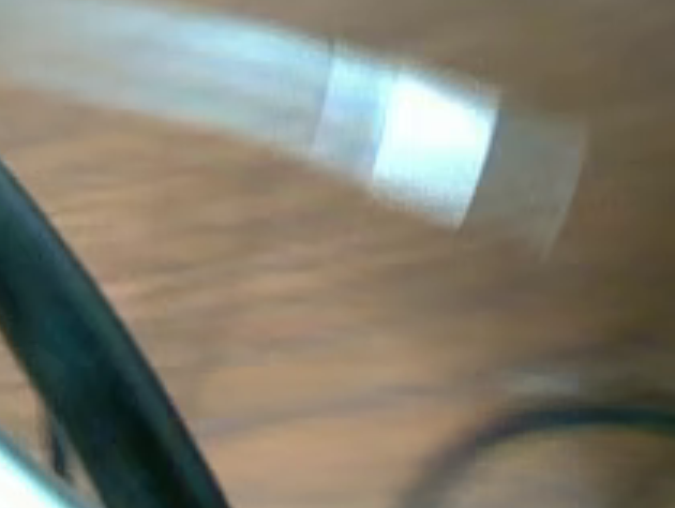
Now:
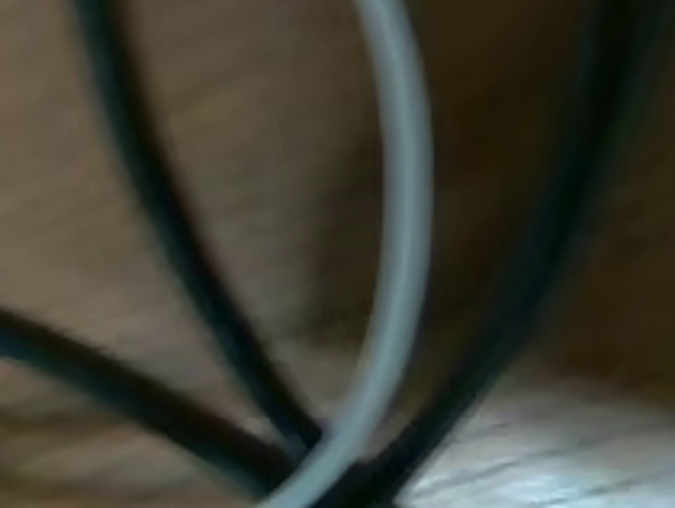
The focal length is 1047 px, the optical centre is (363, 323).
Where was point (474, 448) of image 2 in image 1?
out of view
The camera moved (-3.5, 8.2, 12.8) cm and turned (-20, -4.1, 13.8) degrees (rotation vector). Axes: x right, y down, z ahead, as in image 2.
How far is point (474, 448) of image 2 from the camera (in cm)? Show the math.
In image 1: out of view, so can't triangulate
Estimated depth ~ 13.6 cm
